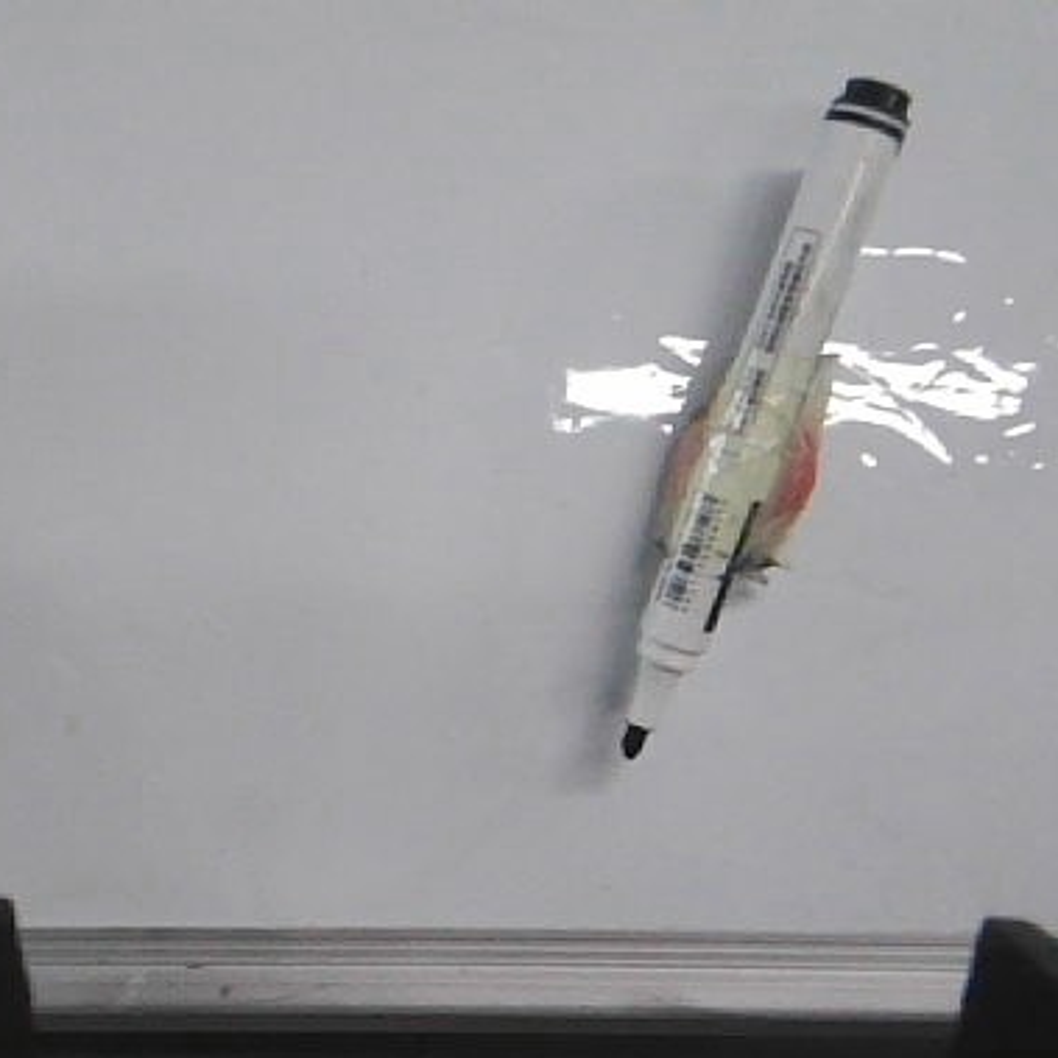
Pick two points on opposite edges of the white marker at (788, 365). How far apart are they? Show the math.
Physical size: about 13.0 cm
Edge pixels: (628, 722), (909, 99)
Size in pixels = sqrt((909 - 628)^2 + (722 - 99)^2) = 683 px
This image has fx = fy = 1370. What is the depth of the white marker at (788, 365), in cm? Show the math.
Depth = focal length * physical size / size in pixels = 1370 * 13.0 / 683 = 26.1 cm
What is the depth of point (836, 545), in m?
0.295
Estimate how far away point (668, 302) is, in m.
0.285
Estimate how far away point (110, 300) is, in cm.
28.1
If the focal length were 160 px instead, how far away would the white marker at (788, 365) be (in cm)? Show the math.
Depth = focal length * physical size / size in pixels = 160 * 13.0 / 683 = 3.0 cm
